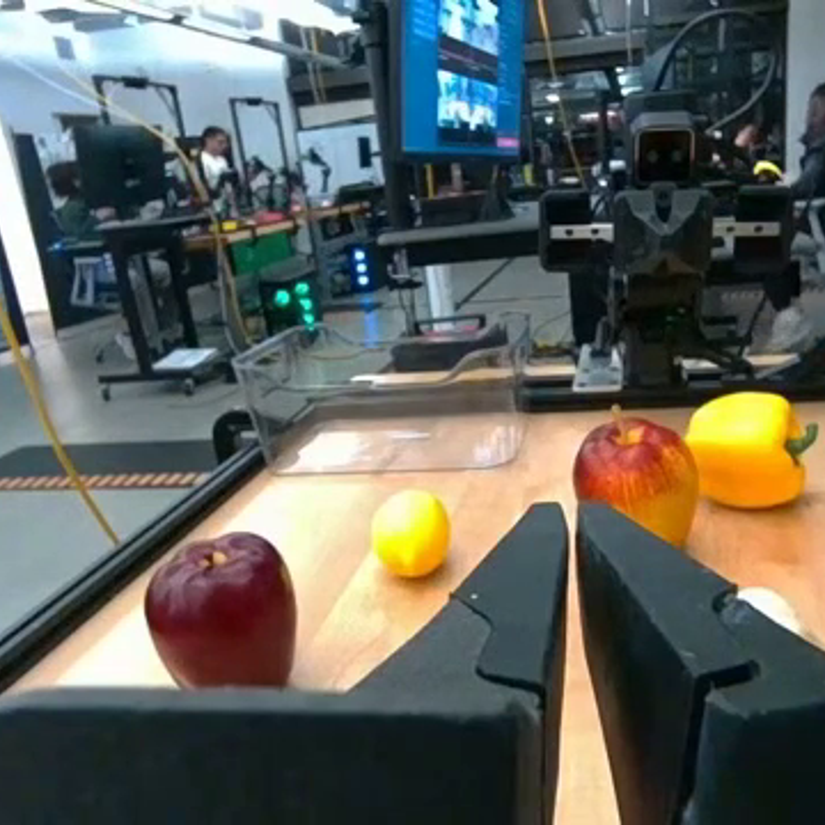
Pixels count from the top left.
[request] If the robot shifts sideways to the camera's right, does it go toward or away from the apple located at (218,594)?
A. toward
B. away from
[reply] B.
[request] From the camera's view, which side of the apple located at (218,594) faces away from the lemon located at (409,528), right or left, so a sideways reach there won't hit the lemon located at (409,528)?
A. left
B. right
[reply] A.
